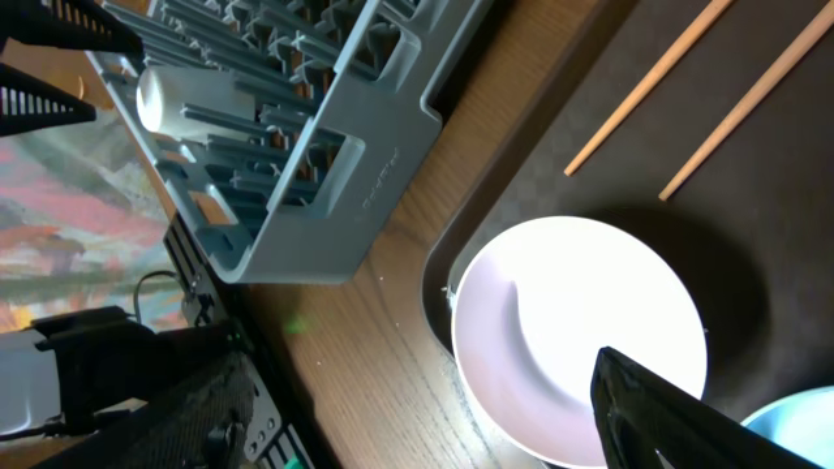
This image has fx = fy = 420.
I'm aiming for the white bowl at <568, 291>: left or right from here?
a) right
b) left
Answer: a)
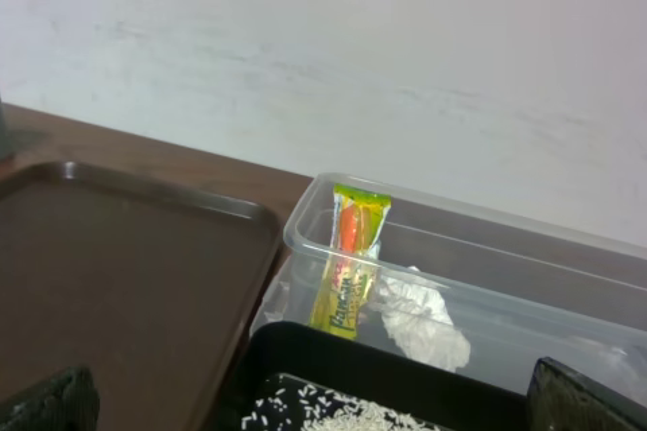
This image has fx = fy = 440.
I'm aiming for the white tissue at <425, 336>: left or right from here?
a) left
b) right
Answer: b)
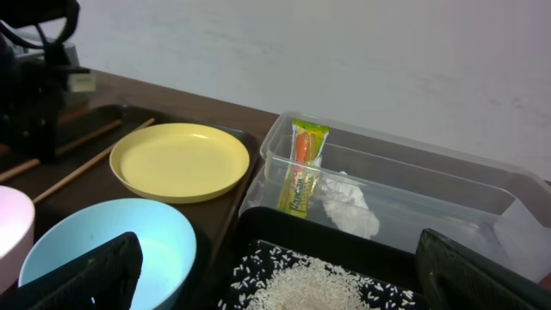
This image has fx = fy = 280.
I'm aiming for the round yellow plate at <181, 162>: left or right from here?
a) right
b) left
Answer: b)
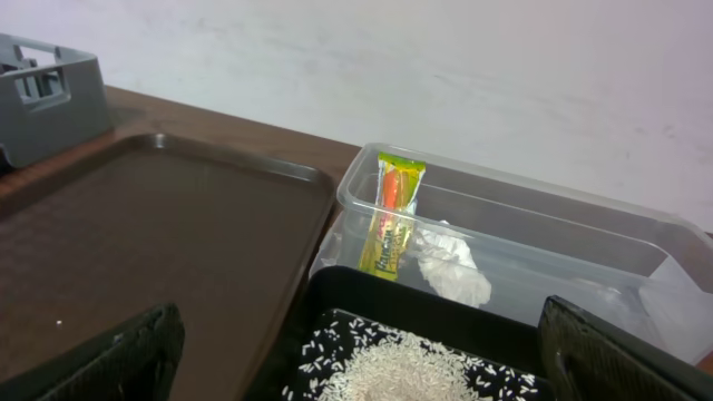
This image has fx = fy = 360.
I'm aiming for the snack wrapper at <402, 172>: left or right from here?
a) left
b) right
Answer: b)
